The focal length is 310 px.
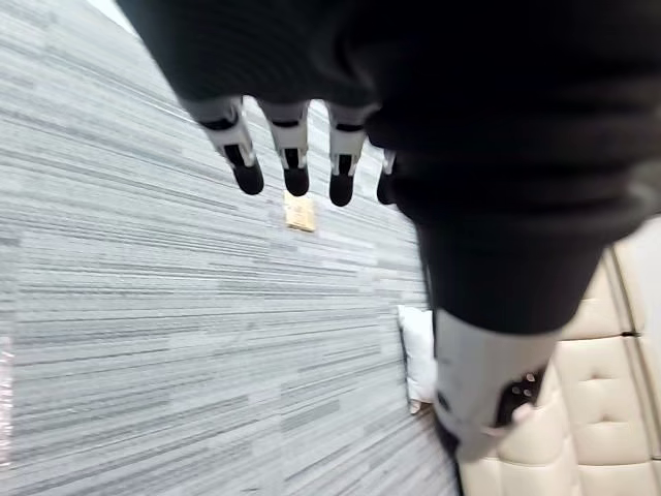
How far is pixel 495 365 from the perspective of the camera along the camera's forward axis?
176mm

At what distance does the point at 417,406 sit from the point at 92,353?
1.03 metres

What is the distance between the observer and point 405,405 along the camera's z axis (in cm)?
113.4

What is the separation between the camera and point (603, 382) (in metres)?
1.44

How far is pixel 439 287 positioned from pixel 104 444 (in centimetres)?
59.2

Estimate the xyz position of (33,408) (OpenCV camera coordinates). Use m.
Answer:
(-0.430, 0.214, 0.433)

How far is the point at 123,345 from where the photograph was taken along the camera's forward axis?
531 millimetres

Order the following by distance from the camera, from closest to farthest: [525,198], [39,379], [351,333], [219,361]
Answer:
[525,198] → [39,379] → [219,361] → [351,333]

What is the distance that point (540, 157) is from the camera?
0.376 feet

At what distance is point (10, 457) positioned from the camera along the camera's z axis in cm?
40.5

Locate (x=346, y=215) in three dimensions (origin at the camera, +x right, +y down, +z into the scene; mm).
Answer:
(27, -147, 1098)

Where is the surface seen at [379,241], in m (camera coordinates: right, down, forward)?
(0.161, -0.062, 1.229)

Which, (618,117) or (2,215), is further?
(2,215)

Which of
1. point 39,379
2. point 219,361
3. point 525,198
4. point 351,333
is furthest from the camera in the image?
point 351,333

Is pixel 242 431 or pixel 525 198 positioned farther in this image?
pixel 242 431

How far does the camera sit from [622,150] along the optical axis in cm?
11.4

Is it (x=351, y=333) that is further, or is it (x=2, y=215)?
(x=351, y=333)

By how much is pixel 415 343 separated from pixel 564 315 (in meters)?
1.05

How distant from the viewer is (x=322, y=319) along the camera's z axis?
908 millimetres

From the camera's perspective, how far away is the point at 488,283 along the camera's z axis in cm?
15.4

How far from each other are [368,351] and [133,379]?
68.3 centimetres

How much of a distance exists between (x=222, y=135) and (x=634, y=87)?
0.516 feet

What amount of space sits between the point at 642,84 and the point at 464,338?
133 mm
